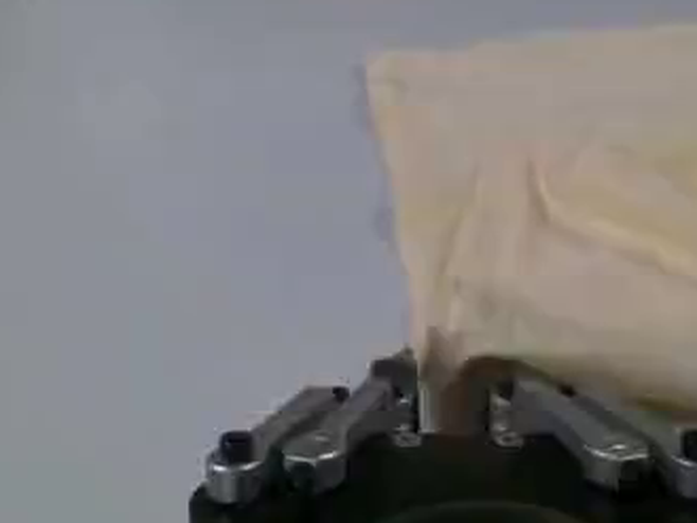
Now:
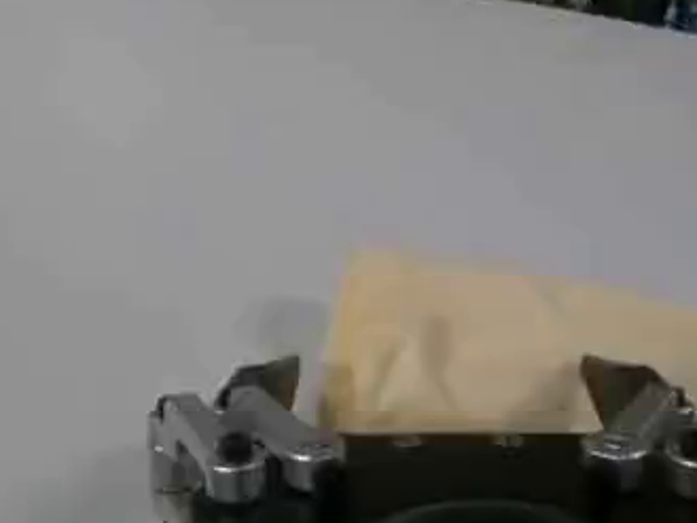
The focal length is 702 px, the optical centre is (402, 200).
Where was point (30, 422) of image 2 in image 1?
[196, 312]
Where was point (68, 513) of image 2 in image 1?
[244, 356]
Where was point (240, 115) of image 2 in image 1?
[280, 83]
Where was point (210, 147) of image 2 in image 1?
[264, 110]
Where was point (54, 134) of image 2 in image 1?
[138, 135]
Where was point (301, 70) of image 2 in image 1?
[319, 38]
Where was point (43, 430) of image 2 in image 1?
[207, 314]
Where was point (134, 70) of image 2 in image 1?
[183, 75]
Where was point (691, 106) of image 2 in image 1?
out of view
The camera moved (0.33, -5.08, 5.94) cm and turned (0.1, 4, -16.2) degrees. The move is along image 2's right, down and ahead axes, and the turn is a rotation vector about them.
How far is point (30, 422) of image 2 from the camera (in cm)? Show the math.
In image 1: (196, 312)
Lens distortion: small
With the camera's turn undone = (196, 312) rotated by (-0.1, -4, 16.2) degrees = (118, 246)
Shift in y = 246 - 422 = -176 px
Pixels from centre = 246 - 200 = 46 px
Depth = (focal length * move down - pixels from centre * move ahead) / shift = (702 * (-5.08) - 46 * 5.94) / (-176) = (-3566.16 - 273.24) / (-176) = -3839.4 / (-176) = 21.8 cm
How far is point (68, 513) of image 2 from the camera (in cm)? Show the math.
In image 1: (244, 356)
Lens distortion: small
With the camera's turn undone = (244, 356) rotated by (-0.1, -4, 16.2) degrees = (154, 302)
Shift in y = 302 - 513 = -211 px
Pixels from centre = 302 - 200 = 102 px
Depth = (focal length * move down - pixels from centre * move ahead) / shift = (702 * (-5.08) - 102 * 5.94) / (-211) = (-3566.16 - 605.88) / (-211) = -4172.04 / (-211) = 19.8 cm
